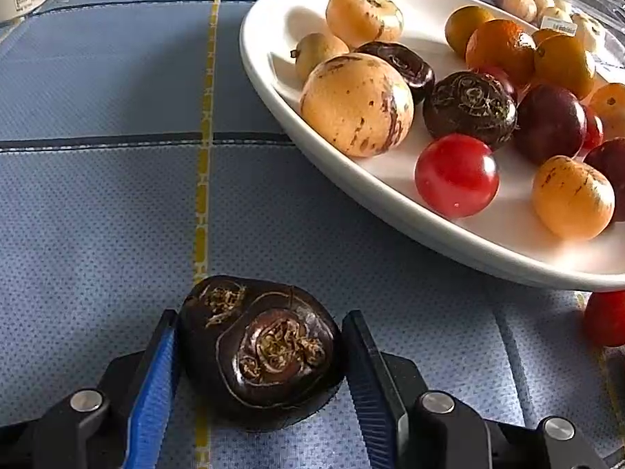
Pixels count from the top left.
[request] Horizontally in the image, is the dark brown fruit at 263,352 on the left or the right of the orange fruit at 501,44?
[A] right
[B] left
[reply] [B] left
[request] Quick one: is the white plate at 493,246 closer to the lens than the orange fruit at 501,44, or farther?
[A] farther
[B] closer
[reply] [B] closer
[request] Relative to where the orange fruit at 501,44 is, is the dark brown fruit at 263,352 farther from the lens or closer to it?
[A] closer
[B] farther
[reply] [A] closer
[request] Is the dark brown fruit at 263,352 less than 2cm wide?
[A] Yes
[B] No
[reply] [B] No
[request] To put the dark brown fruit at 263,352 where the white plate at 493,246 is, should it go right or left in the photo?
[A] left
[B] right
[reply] [B] right
